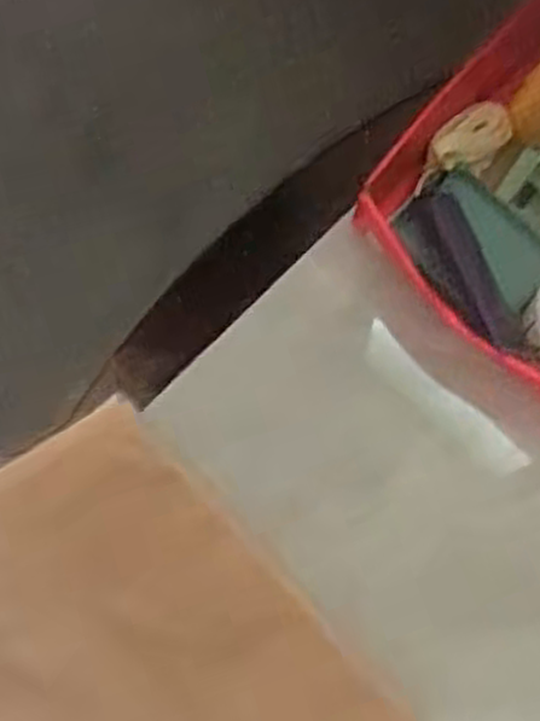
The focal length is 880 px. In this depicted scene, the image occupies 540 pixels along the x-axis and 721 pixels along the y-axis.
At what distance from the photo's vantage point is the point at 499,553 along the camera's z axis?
0.64 metres

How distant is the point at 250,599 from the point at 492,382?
0.801 feet

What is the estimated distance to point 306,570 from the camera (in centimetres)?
64.8

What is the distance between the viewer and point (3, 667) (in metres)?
0.57

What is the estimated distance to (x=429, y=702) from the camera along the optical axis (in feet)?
2.00

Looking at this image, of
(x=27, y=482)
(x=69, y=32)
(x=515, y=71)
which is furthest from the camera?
(x=69, y=32)

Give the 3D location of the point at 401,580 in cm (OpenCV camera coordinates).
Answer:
(9.8, 16.4, 64.4)

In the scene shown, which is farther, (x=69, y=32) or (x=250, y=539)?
(x=69, y=32)

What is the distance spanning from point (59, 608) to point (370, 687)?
22.6 cm

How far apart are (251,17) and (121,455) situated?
40.8 cm

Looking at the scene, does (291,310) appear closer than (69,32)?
Yes

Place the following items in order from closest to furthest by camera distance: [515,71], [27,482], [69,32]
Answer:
[27,482]
[515,71]
[69,32]

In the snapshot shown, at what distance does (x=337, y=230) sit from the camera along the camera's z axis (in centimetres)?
69.9

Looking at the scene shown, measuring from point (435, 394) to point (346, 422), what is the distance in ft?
0.24

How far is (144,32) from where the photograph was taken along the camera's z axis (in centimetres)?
78.7

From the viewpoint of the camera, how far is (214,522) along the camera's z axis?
0.65m

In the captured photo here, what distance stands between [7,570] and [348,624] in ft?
0.80

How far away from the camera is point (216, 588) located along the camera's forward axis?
637 millimetres

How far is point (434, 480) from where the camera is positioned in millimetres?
660

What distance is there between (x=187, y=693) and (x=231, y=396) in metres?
0.22

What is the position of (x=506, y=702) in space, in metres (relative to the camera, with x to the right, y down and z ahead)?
(0.166, 0.240, 0.603)

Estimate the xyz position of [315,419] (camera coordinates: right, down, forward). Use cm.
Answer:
(3.6, 4.7, 67.8)
